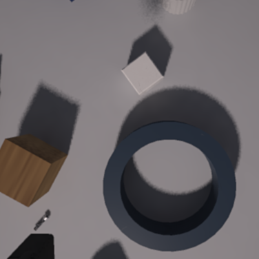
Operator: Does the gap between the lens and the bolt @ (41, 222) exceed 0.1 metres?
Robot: yes
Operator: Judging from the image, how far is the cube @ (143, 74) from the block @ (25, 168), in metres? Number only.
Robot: 0.111
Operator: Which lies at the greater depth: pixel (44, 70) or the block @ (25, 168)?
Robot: pixel (44, 70)
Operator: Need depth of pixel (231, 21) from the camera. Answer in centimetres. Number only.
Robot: 20.9
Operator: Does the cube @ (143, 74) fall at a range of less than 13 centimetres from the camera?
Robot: no
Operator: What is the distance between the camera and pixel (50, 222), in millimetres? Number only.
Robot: 238
